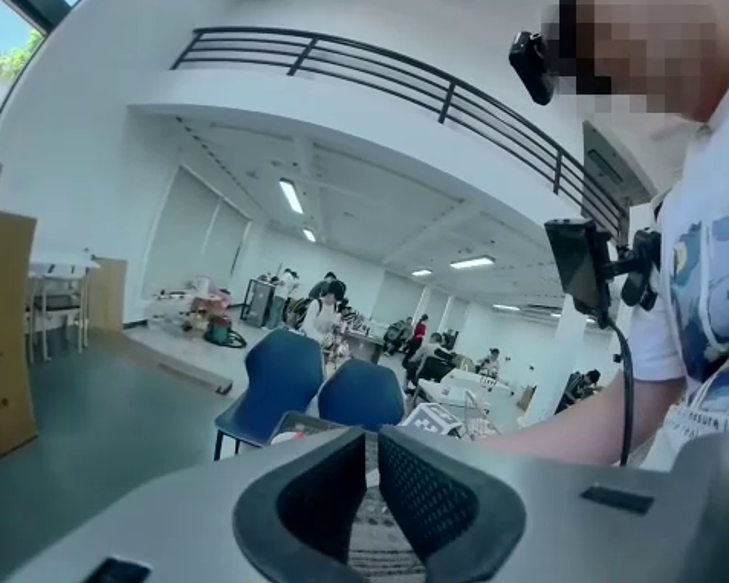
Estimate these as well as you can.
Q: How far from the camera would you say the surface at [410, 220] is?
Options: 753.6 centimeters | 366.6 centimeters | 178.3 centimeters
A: 366.6 centimeters
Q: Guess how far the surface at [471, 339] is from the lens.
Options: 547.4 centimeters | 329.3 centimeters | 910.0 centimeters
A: 547.4 centimeters
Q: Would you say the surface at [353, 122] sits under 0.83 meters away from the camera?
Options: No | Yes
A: No
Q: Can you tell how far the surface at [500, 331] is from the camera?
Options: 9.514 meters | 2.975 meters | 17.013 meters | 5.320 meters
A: 5.320 meters
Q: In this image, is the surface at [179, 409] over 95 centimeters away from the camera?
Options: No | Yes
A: Yes
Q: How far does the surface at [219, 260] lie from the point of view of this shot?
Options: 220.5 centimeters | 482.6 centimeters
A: 482.6 centimeters
